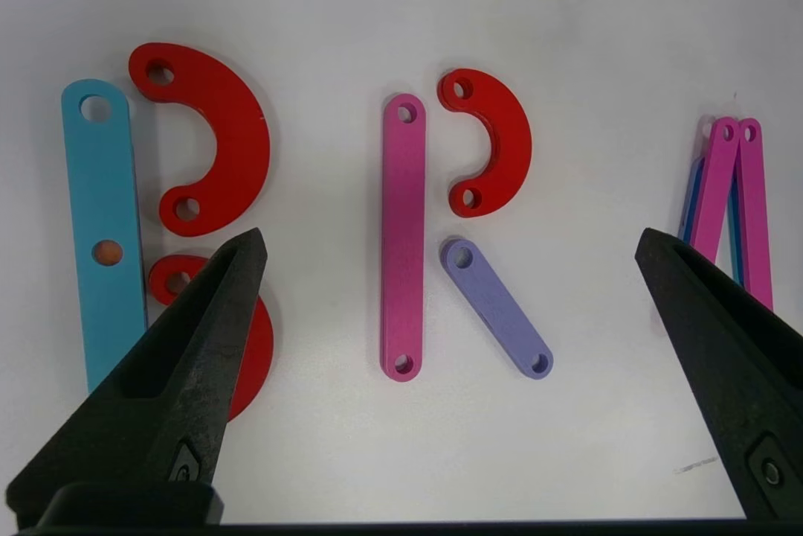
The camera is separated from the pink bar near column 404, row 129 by 8.4 inches.
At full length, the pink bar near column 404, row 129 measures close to 5.1 inches.
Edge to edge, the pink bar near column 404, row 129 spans 0.8 inches.
